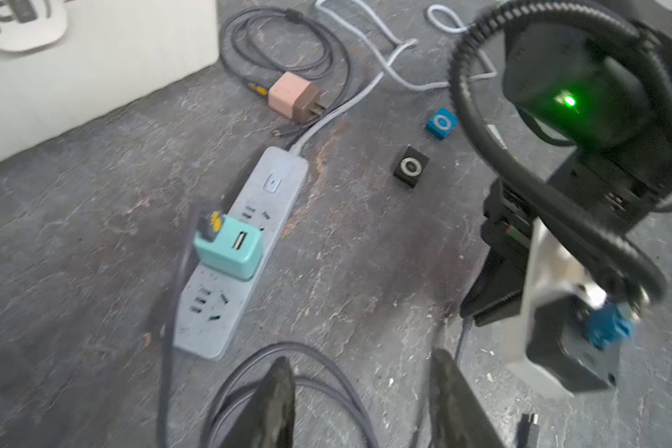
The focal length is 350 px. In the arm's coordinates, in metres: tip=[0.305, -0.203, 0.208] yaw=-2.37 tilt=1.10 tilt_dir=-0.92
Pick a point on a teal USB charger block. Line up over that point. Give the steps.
Teal USB charger block: pixel (231, 250)
Spot straight below the gripper: (296, 418)
Error right in the image ~ -0.058 m
Error up in the image ~ 0.085 m
Image right, in the arm's axes = (cos(yaw), sin(yaw)) = (cos(-2.37), sin(-2.37)) = (-0.717, -0.697)
Image up, in the arm's axes = (-sin(yaw), cos(yaw)) = (0.697, -0.717)
Move = error right * image right + error up * image up = -0.058 * (-0.717, -0.697) + 0.085 * (0.697, -0.717) = (0.101, -0.021) m
Target = tip + move = (0.305, -0.203) + (0.101, -0.021) = (0.406, -0.224) m
Distance to move = sqrt(0.101**2 + (-0.021)**2) = 0.103 m
Already lined up (within 0.02 m)? 0.103 >= 0.02, so no
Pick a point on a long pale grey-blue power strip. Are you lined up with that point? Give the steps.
Long pale grey-blue power strip: pixel (269, 186)
Spot straight below the gripper: (296, 418)
Error right in the image ~ -0.043 m
Error up in the image ~ 0.163 m
Image right, in the arm's axes = (cos(yaw), sin(yaw)) = (cos(-2.37), sin(-2.37)) = (-0.717, -0.697)
Image up, in the arm's axes = (-sin(yaw), cos(yaw)) = (0.697, -0.717)
Move = error right * image right + error up * image up = -0.043 * (-0.717, -0.697) + 0.163 * (0.697, -0.717) = (0.144, -0.087) m
Target = tip + move = (0.305, -0.203) + (0.144, -0.087) = (0.449, -0.290) m
Distance to move = sqrt(0.144**2 + (-0.087)**2) = 0.168 m
Lined up (within 0.02 m)? 0.168 >= 0.02, so no
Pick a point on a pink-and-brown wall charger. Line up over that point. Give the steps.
Pink-and-brown wall charger: pixel (293, 95)
Spot straight below the gripper: (296, 418)
Error right in the image ~ -0.033 m
Error up in the image ~ 0.276 m
Image right, in the arm's axes = (cos(yaw), sin(yaw)) = (cos(-2.37), sin(-2.37)) = (-0.717, -0.697)
Image up, in the arm's axes = (-sin(yaw), cos(yaw)) = (0.697, -0.717)
Move = error right * image right + error up * image up = -0.033 * (-0.717, -0.697) + 0.276 * (0.697, -0.717) = (0.216, -0.175) m
Target = tip + move = (0.305, -0.203) + (0.216, -0.175) = (0.521, -0.378) m
Distance to move = sqrt(0.216**2 + (-0.175)**2) = 0.278 m
Already lined up (within 0.02 m)? 0.278 >= 0.02, so no
